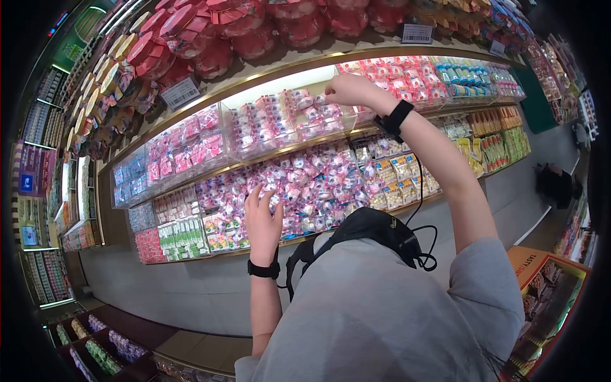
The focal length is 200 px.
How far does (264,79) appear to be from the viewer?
36.1 cm

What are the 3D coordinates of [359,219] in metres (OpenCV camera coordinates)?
(0.120, 0.076, 0.421)

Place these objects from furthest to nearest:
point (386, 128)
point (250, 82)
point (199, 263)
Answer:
point (199, 263) → point (250, 82) → point (386, 128)

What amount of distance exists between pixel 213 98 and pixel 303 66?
0.204m

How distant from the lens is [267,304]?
0.315m

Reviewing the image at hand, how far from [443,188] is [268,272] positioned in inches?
12.94

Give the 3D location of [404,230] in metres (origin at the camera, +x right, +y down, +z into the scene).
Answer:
(0.227, 0.103, 0.400)

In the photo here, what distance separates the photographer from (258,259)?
329 mm

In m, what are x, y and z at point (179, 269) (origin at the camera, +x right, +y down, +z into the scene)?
(-1.181, 0.780, 1.425)

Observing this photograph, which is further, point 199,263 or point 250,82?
point 199,263

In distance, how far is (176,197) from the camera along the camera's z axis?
0.750 meters

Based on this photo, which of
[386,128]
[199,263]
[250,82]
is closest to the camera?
[386,128]

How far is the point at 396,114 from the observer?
25.3 centimetres

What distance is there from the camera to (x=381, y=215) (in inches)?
16.41

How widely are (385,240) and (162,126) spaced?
57.9cm

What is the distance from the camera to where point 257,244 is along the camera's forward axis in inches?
13.25

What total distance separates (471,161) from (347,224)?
0.647 m

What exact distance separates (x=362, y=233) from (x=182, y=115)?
48.2 centimetres

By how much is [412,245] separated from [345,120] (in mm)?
373

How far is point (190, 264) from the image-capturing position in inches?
54.88

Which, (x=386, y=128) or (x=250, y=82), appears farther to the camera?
(x=250, y=82)

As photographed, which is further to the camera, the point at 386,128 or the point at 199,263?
the point at 199,263

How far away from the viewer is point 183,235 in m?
0.710
